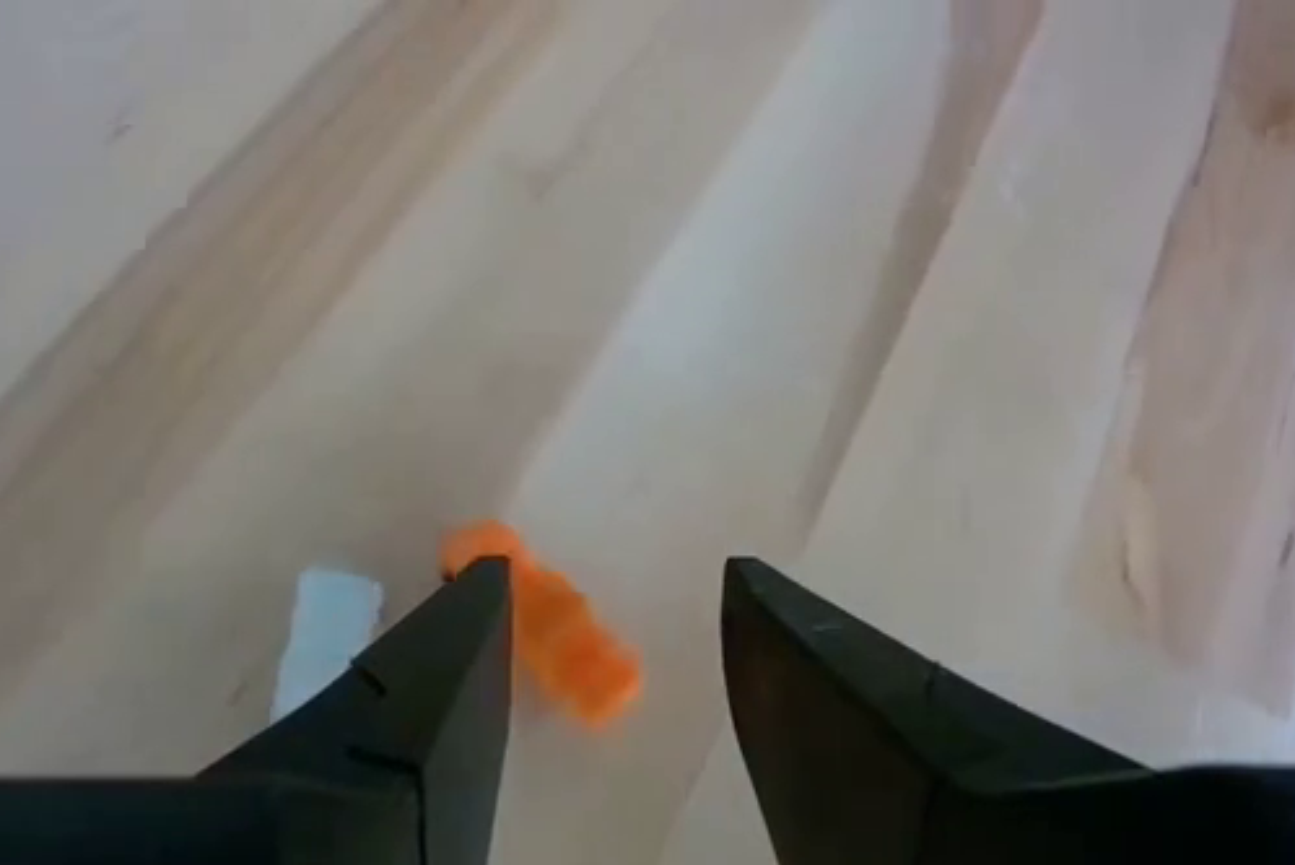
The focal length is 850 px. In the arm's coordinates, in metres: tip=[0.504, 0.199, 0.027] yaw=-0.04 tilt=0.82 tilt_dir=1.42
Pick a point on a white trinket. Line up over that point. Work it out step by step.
White trinket: at (328, 637)
Where the gripper would land: (608, 645)
Offset right in the picture: about -0.039 m
Offset up in the picture: about -0.003 m
Picture right, in the arm's axes = (cos(yaw), sin(yaw)) = (cos(-0.04), sin(-0.04)) = (0.999, -0.040)
Picture up, in the arm's axes = (-sin(yaw), cos(yaw)) = (0.040, 0.999)
Move = offset right * picture right + offset up * picture up = -0.039 * (0.999, -0.040) + (-0.003) * (0.040, 0.999) = (-0.039, -0.001) m
New position = tip + move = (0.504, 0.199) + (-0.039, -0.001) = (0.465, 0.198) m
Distance to move = sqrt((-0.039)^2 + (-0.001)^2) = 0.039 m
Lined up already (within 0.02 m)? 0.039 >= 0.02, so no
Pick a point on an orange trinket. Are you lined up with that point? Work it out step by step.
Orange trinket: at (559, 632)
Where the gripper would land: (608, 645)
Offset right in the picture: about -0.007 m
Offset up in the picture: about 0.002 m
Picture right, in the arm's axes = (cos(yaw), sin(yaw)) = (cos(-0.04), sin(-0.04)) = (0.999, -0.040)
Picture up, in the arm's axes = (-sin(yaw), cos(yaw)) = (0.040, 0.999)
Move = offset right * picture right + offset up * picture up = -0.007 * (0.999, -0.040) + 0.002 * (0.040, 0.999) = (-0.007, 0.002) m
New position = tip + move = (0.504, 0.199) + (-0.007, 0.002) = (0.497, 0.201) m
Distance to move = sqrt((-0.007)^2 + 0.002^2) = 0.007 m
Lined up (within 0.02 m)? 0.007 < 0.02, so yes
